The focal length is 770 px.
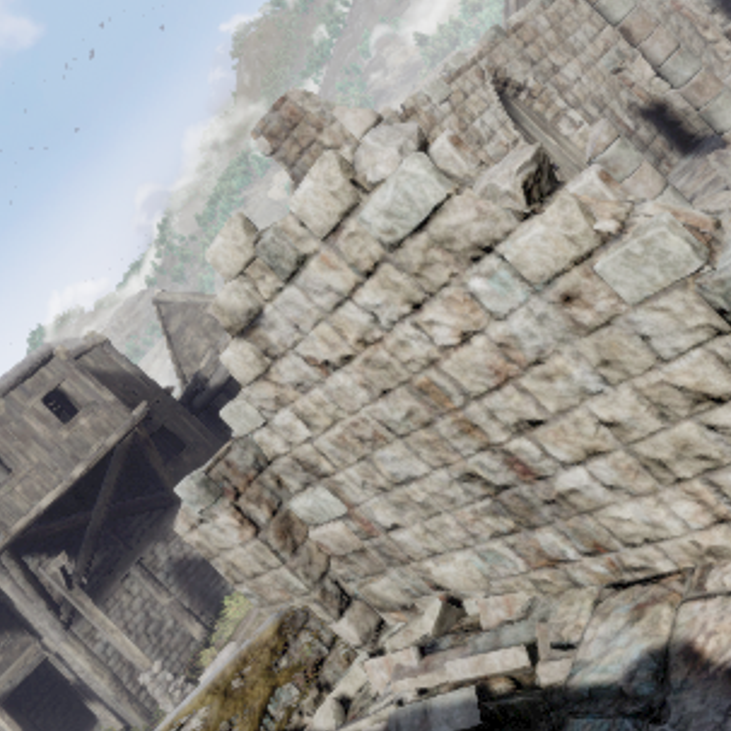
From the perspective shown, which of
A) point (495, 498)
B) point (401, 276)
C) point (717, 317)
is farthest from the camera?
point (495, 498)

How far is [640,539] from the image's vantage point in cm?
605

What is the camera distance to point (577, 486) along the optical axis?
6.03 meters

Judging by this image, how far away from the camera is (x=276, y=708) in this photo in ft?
26.7

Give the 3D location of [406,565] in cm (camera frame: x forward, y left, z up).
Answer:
(796, -39, -203)

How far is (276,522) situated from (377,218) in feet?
14.6

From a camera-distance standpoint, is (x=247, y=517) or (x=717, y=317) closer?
(x=717, y=317)

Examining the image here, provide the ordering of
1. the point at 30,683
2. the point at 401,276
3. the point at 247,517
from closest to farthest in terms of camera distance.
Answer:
the point at 401,276 → the point at 247,517 → the point at 30,683

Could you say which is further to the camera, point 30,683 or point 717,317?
point 30,683

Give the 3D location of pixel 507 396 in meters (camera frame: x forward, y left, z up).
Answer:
(5.84, -1.03, -0.22)

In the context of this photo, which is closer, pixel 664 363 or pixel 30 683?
pixel 664 363

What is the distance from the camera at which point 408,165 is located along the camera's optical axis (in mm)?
4968

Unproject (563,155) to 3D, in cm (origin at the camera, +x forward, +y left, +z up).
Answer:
(1577, -390, 422)

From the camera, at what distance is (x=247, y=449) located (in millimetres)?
8858

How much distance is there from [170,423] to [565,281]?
20075 mm

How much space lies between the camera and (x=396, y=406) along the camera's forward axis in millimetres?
6534

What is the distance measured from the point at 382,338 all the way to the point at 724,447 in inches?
97.6

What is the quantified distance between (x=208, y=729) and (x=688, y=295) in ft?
19.9

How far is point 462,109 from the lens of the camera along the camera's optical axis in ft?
46.5

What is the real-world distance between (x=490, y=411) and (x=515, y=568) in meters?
1.83

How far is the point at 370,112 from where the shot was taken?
11771 mm

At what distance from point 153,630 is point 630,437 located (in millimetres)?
18396

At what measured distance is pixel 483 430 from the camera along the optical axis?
6.18 meters
